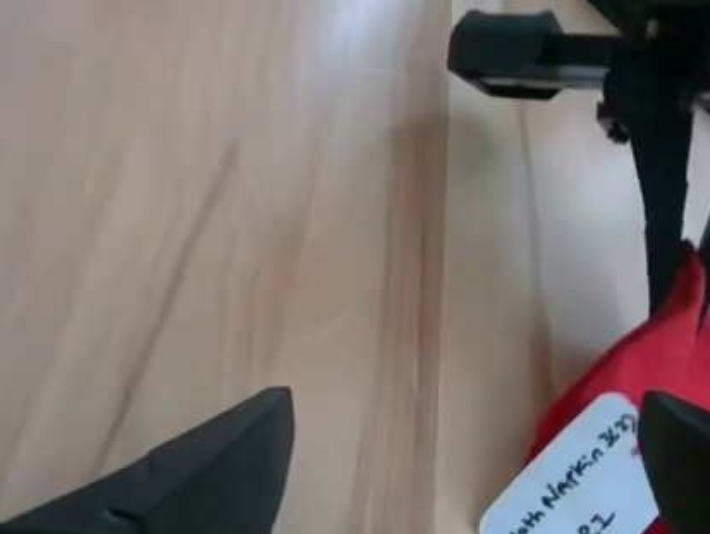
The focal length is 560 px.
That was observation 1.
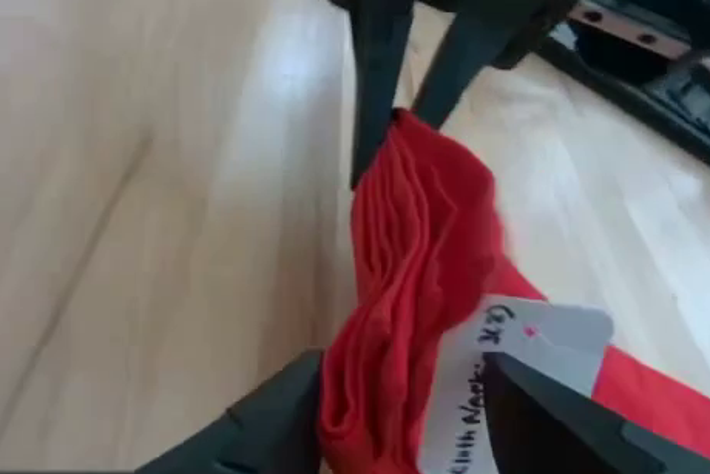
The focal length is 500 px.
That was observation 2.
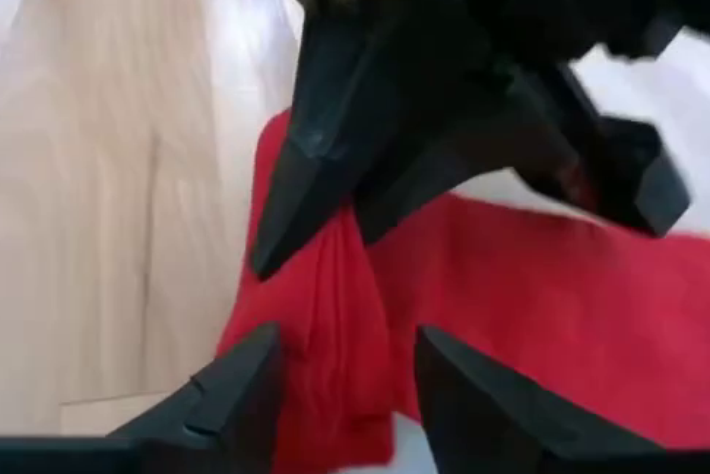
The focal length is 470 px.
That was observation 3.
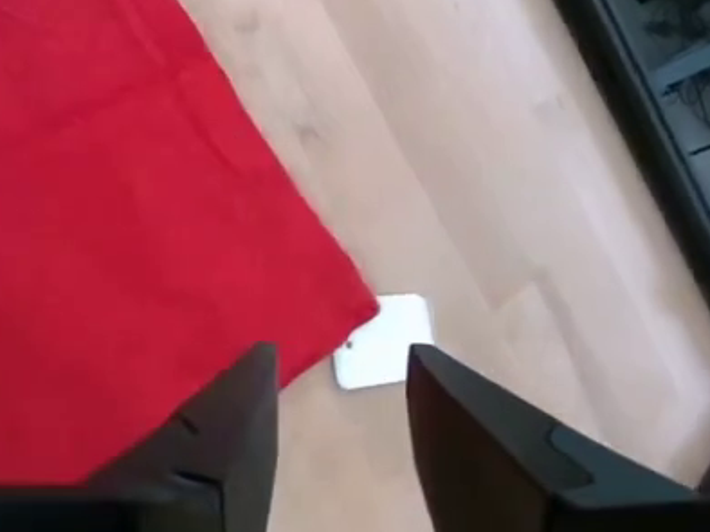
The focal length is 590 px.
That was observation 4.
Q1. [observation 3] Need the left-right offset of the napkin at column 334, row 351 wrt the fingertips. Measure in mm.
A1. left: 4 mm

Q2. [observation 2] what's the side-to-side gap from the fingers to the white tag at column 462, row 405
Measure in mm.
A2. right: 12 mm

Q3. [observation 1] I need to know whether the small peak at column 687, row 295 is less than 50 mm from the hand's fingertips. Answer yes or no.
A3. no

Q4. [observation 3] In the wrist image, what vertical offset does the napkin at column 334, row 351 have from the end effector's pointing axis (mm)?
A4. down: 5 mm

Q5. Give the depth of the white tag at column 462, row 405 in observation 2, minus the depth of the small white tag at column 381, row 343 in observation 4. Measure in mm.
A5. -136 mm

